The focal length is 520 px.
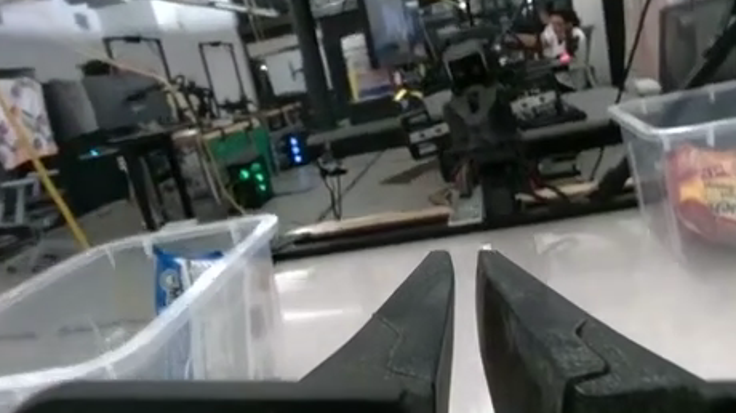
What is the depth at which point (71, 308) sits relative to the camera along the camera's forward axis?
47.3cm

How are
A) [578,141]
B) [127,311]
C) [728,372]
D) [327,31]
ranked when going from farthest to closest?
1. [327,31]
2. [578,141]
3. [127,311]
4. [728,372]

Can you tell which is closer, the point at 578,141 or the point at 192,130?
the point at 578,141

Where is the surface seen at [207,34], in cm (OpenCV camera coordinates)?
(-180.8, -195.6, 603.0)

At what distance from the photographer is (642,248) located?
0.578 metres

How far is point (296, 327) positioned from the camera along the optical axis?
23.87 inches

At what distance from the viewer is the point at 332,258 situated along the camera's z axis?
0.811 m

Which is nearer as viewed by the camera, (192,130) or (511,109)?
(511,109)

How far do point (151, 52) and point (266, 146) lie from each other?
1.651 m

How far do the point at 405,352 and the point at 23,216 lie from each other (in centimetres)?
493.5

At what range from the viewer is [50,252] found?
4593 millimetres

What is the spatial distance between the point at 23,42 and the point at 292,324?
6285mm

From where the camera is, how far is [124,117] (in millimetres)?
4790

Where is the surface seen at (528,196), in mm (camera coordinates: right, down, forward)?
(254, -16, 796)

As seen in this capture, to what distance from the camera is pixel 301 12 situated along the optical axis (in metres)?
1.211

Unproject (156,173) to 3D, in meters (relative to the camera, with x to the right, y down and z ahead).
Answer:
(-1.909, -0.302, 4.921)

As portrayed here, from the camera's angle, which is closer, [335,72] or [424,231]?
[424,231]

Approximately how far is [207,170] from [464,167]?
4668 millimetres

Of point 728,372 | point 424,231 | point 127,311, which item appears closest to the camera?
point 728,372

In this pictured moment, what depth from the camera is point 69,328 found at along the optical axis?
46.7 centimetres

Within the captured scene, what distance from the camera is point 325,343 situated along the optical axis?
0.551 metres

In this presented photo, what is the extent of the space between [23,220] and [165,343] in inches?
183.87

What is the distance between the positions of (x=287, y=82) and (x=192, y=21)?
4.139 feet
